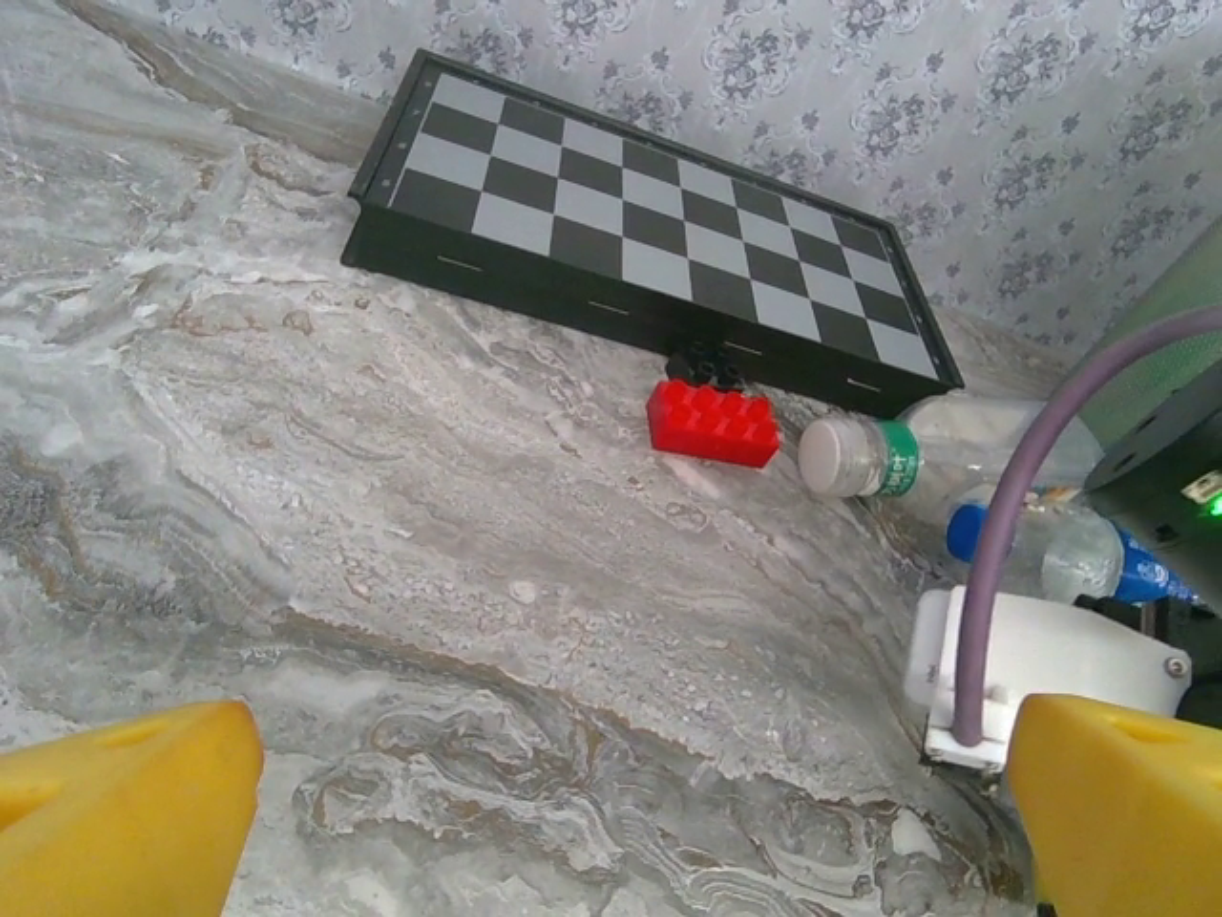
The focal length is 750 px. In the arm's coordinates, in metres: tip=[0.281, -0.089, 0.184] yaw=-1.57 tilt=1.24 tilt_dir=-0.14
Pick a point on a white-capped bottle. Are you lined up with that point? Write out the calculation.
White-capped bottle: pixel (936, 453)
Spot straight below the gripper: below the picture
Offset right in the picture ≈ 0.215 m
Offset up in the picture ≈ 0.231 m
Picture right, in the arm's axes = (cos(yaw), sin(yaw)) = (cos(-1.57), sin(-1.57)) = (0.001, -1.000)
Picture up, in the arm's axes = (-sin(yaw), cos(yaw)) = (1.000, 0.001)
Move = offset right * picture right + offset up * picture up = 0.215 * (0.001, -1.000) + 0.231 * (1.000, 0.001) = (0.231, -0.215) m
Target = tip + move = (0.281, -0.089) + (0.231, -0.215) = (0.512, -0.304) m
Distance to move = sqrt(0.231^2 + (-0.215)^2) = 0.316 m
Lined up (within 0.02 m)? 0.316 >= 0.02, so no
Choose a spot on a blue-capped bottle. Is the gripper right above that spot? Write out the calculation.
Blue-capped bottle: pixel (1060, 547)
Spot straight below the gripper: below the picture
Offset right in the picture ≈ 0.281 m
Offset up in the picture ≈ 0.192 m
Picture right, in the arm's axes = (cos(yaw), sin(yaw)) = (cos(-1.57), sin(-1.57)) = (0.001, -1.000)
Picture up, in the arm's axes = (-sin(yaw), cos(yaw)) = (1.000, 0.001)
Move = offset right * picture right + offset up * picture up = 0.281 * (0.001, -1.000) + 0.192 * (1.000, 0.001) = (0.192, -0.281) m
Target = tip + move = (0.281, -0.089) + (0.192, -0.281) = (0.473, -0.370) m
Distance to move = sqrt(0.192^2 + (-0.281)^2) = 0.340 m
Lined up (within 0.02 m)? 0.340 >= 0.02, so no
